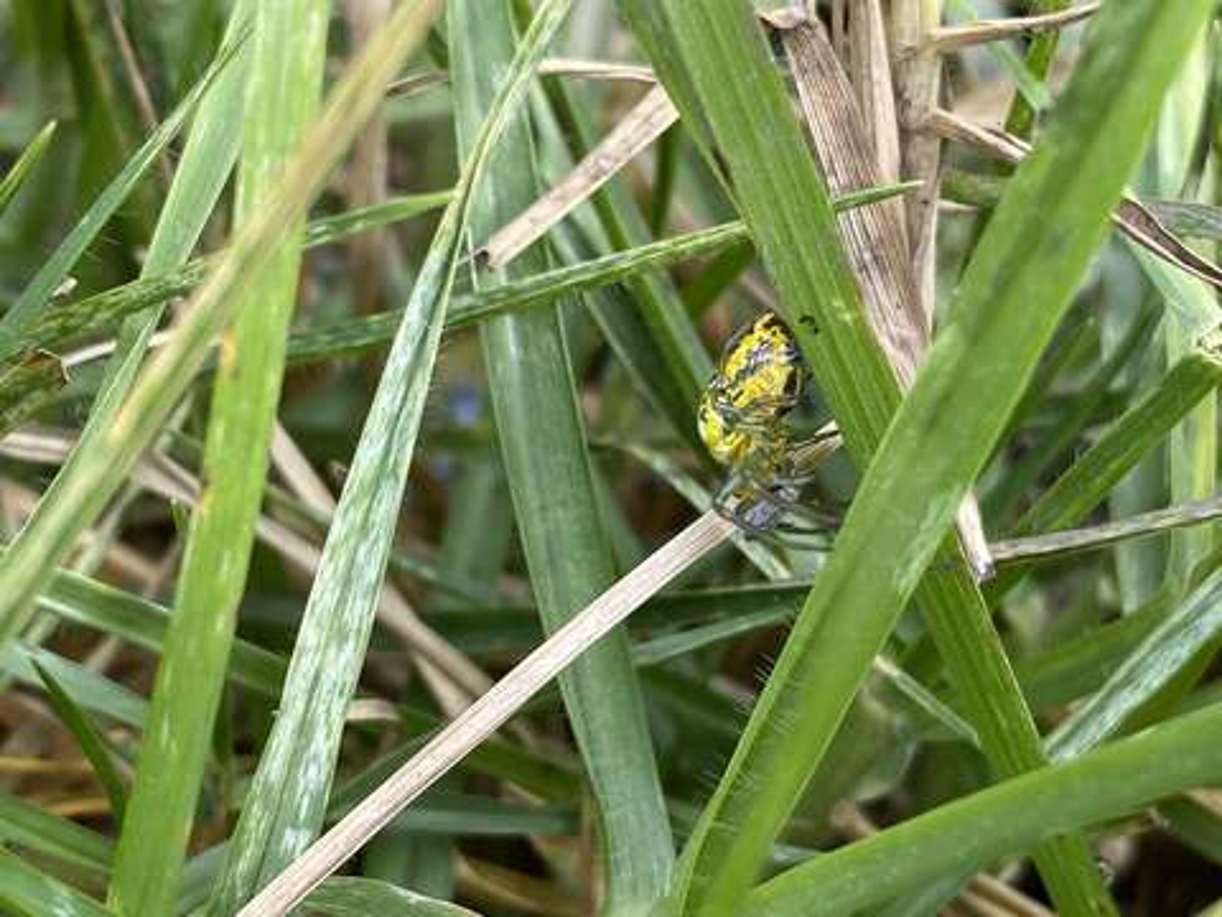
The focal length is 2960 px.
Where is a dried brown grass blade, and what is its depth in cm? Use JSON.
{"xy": [584, 177], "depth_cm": 17.9}
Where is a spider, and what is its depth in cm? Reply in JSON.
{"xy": [762, 429], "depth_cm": 17.6}
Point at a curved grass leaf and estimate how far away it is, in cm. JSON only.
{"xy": [87, 742], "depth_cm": 16.5}
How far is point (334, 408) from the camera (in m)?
0.228
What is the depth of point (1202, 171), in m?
0.195
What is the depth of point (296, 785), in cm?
15.3
